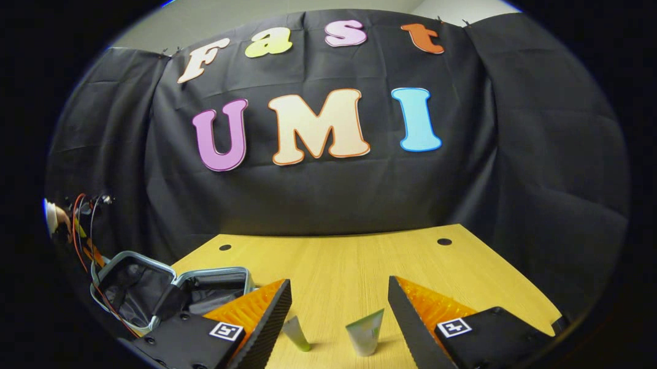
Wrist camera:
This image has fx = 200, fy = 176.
Compare the depth of pixel x=416, y=141 and pixel x=200, y=224; which is closer to the camera?
Pixel x=416, y=141
Could you estimate how much farther pixel x=297, y=117 is from the camera than pixel x=259, y=292?
64.2 cm
Based on this photo, what's the distance between pixel x=200, y=224 and pixel x=370, y=280?
86.0 cm
